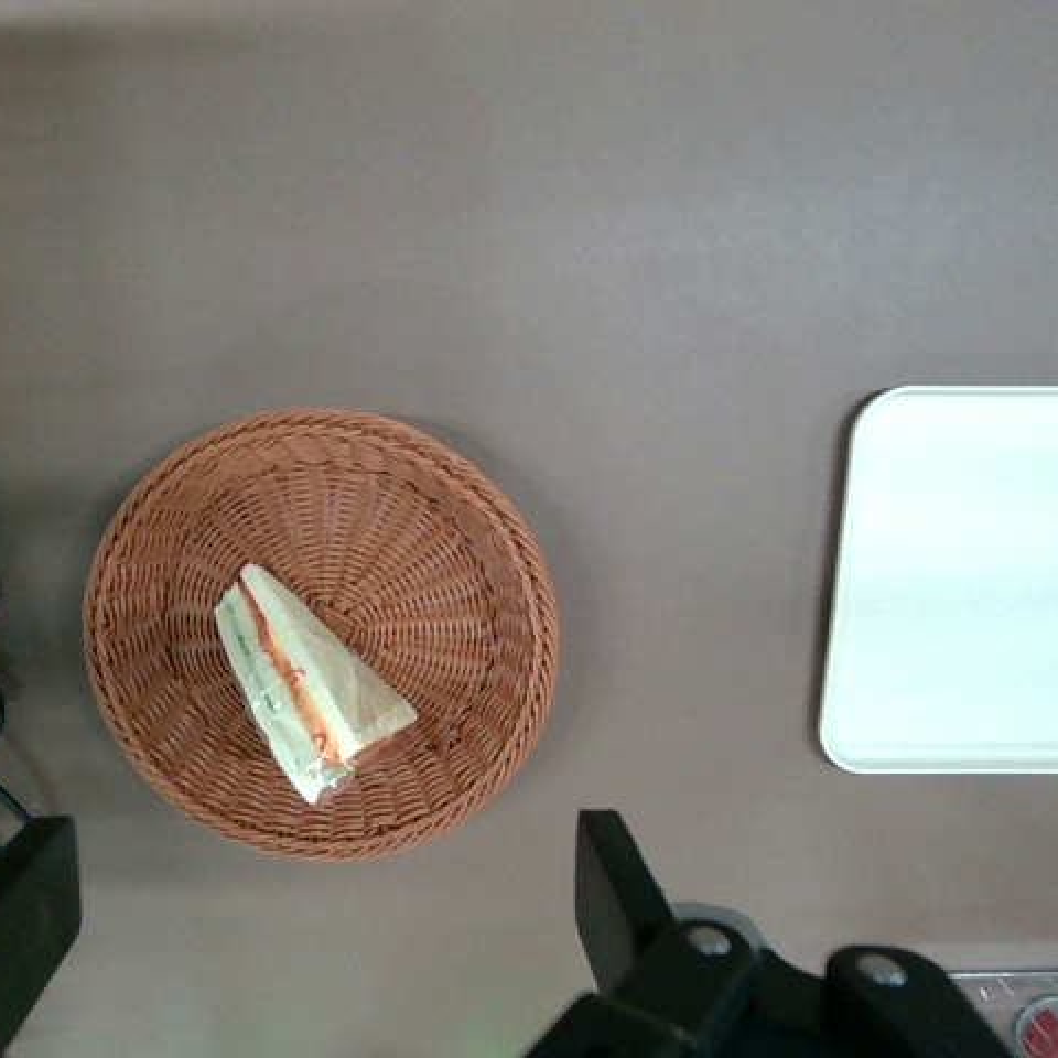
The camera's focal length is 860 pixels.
- Claim one: the reddish wicker basket seen at x=422, y=596 is longer than the sandwich. Claim two: the reddish wicker basket seen at x=422, y=596 is shorter than the sandwich. Which one can be accepted, claim one or claim two?
- Claim one
- If a gripper is opened to exactly fit the sandwich and then used on the reddish wicker basket seen at x=422, y=596, would the opening be too wide or too narrow?
- Too narrow
- Pushed sideways the short way to the frame's border, which border does the sandwich hit, left or right?
- Left
